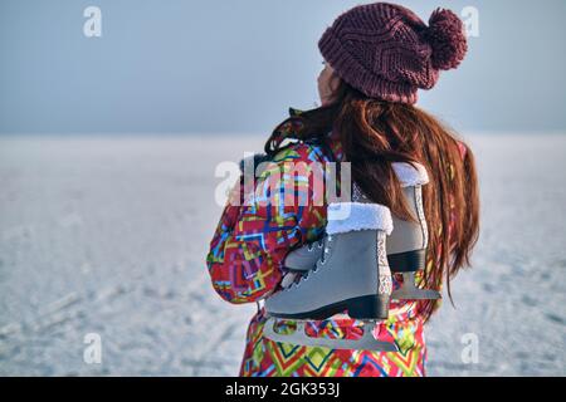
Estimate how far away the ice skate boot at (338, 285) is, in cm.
379.6
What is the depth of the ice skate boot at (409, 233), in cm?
386.4
